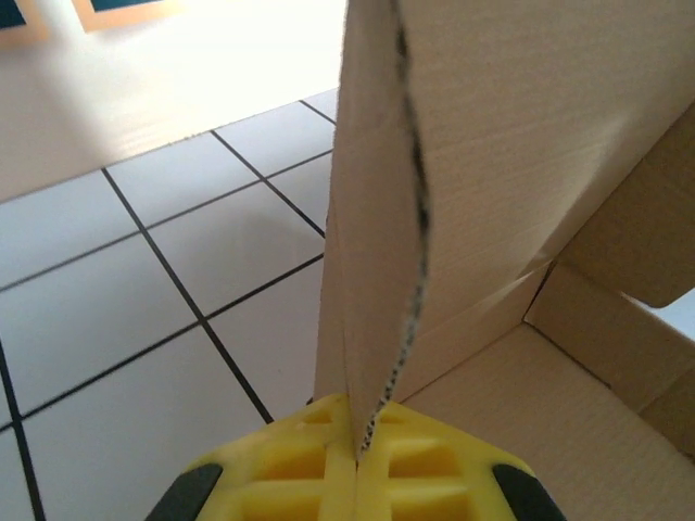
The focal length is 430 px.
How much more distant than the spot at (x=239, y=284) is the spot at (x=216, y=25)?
The spot at (x=216, y=25) is 80 mm farther back.

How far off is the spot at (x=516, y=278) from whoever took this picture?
I'd say 188 mm.

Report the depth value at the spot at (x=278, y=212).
Roughly 321 mm.

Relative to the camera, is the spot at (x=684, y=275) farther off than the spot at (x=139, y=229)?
No

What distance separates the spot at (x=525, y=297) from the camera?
Around 219 mm.

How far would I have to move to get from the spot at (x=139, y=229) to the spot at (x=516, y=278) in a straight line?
Around 256 mm.

